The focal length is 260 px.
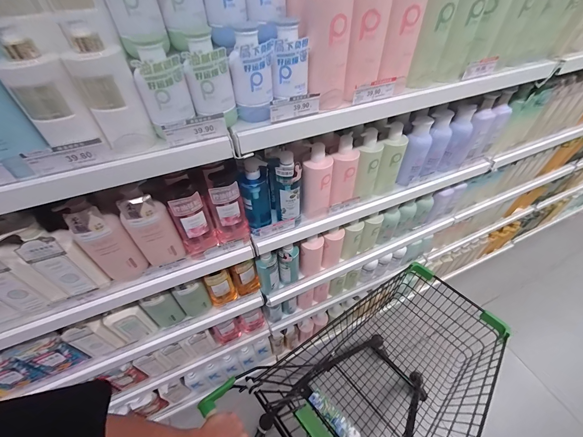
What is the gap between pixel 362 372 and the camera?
1045 mm

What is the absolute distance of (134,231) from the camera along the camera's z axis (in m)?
0.530

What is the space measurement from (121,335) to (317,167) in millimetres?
723

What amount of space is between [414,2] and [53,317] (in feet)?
3.131

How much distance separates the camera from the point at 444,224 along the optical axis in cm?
116.3

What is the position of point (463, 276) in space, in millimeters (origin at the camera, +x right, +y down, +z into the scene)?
(1345, 449, 2054)

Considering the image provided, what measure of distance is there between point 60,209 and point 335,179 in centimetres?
57.7

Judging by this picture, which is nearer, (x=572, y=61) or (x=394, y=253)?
(x=572, y=61)

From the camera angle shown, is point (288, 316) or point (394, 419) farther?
point (288, 316)

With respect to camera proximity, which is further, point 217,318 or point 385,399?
point 385,399

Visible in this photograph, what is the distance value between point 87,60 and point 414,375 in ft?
4.216

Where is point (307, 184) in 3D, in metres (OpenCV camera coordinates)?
(0.041, -0.088, 0.682)

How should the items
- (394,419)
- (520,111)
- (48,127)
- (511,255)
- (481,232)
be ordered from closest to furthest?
(48,127) < (520,111) < (394,419) < (481,232) < (511,255)

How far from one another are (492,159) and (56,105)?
1.187 meters

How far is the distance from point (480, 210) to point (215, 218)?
124.0cm

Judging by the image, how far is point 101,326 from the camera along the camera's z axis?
2.259ft

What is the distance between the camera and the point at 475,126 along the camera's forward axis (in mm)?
805

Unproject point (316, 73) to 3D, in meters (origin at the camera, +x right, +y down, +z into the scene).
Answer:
(0.046, -0.271, 0.491)

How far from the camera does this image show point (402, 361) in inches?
41.43

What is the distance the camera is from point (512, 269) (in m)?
2.217

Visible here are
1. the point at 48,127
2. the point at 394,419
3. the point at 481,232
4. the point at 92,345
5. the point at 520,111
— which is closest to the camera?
the point at 48,127

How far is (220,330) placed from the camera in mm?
1011

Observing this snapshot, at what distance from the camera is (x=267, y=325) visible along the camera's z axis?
1146 mm
